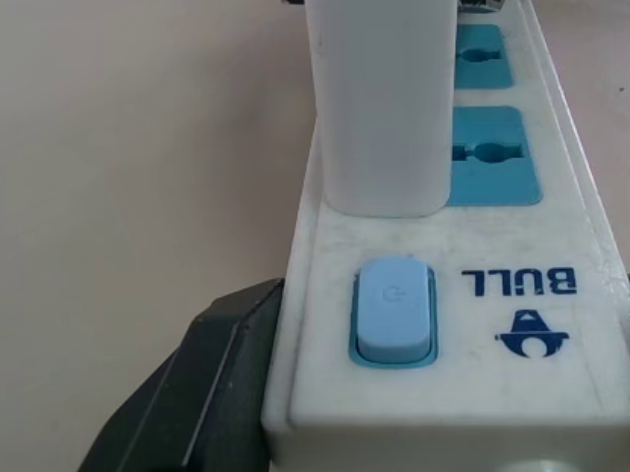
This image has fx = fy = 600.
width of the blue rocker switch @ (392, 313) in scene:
1.2 cm.
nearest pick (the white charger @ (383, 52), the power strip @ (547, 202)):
The white charger.
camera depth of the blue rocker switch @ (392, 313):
9.0 cm.
